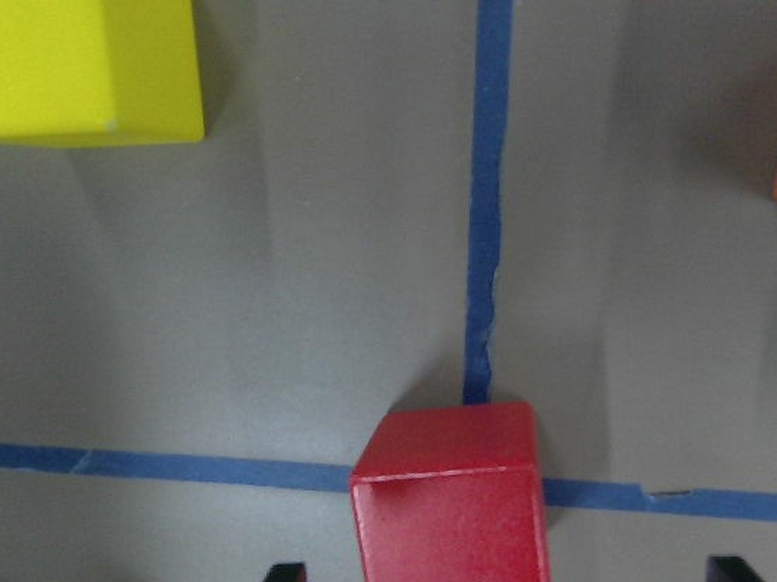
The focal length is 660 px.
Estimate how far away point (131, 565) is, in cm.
23.8
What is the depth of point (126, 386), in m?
0.221
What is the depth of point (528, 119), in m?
0.190
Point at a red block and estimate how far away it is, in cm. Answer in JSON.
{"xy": [446, 482], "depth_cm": 16.7}
